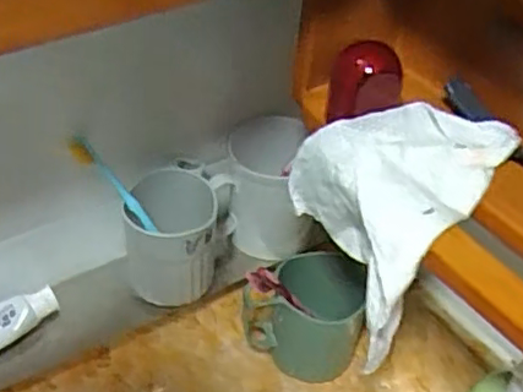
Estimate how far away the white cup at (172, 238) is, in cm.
65.9
